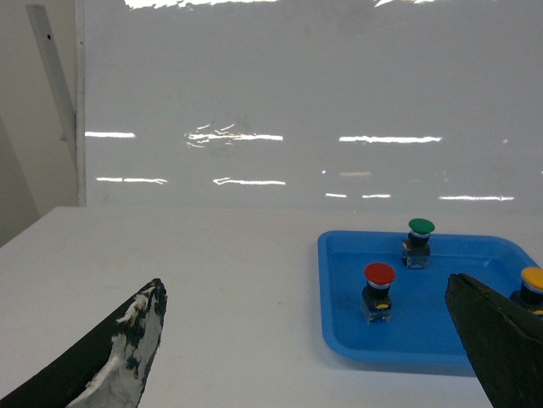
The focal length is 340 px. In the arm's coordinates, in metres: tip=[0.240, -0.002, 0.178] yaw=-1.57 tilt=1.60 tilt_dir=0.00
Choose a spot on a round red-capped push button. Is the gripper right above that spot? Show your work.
Round red-capped push button: pixel (379, 274)
Spot straight below the gripper: below the image
Gap right in the image: about 0.118 m
Gap up in the image: about 0.260 m
Image right, in the arm's axes = (cos(yaw), sin(yaw)) = (cos(-1.57), sin(-1.57)) = (0.001, -1.000)
Image up, in the arm's axes = (-sin(yaw), cos(yaw)) = (1.000, 0.001)
Move = gap right * image right + gap up * image up = 0.118 * (0.001, -1.000) + 0.260 * (1.000, 0.001) = (0.260, -0.118) m
Target = tip + move = (0.240, -0.002) + (0.260, -0.118) = (0.500, -0.120) m
Distance to move = sqrt(0.260^2 + (-0.118)^2) = 0.286 m
Lined up (within 0.02 m)? 0.286 >= 0.02, so no
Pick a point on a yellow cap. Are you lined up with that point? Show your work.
Yellow cap: pixel (530, 276)
Spot straight below the gripper: below the image
Gap right in the image: about 0.305 m
Gap up in the image: about 0.253 m
Image right, in the arm's axes = (cos(yaw), sin(yaw)) = (cos(-1.57), sin(-1.57)) = (0.001, -1.000)
Image up, in the arm's axes = (-sin(yaw), cos(yaw)) = (1.000, 0.001)
Move = gap right * image right + gap up * image up = 0.305 * (0.001, -1.000) + 0.253 * (1.000, 0.001) = (0.253, -0.305) m
Target = tip + move = (0.240, -0.002) + (0.253, -0.305) = (0.493, -0.307) m
Distance to move = sqrt(0.253^2 + (-0.305)^2) = 0.396 m
Lined up (within 0.02 m)? 0.396 >= 0.02, so no
